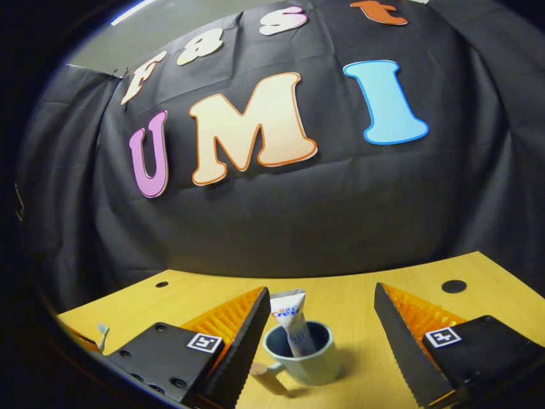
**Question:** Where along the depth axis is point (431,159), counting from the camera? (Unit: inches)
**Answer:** Point (431,159) sits about 15.3 in away.

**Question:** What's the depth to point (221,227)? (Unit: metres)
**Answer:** 0.611 m or so.

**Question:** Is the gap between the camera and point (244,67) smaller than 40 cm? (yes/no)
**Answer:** No

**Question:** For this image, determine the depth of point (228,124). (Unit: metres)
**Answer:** 0.568 m from the camera.

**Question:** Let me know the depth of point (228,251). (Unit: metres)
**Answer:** Close to 0.613 m.

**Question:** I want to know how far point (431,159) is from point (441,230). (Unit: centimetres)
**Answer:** Somewhere around 22.2 cm.

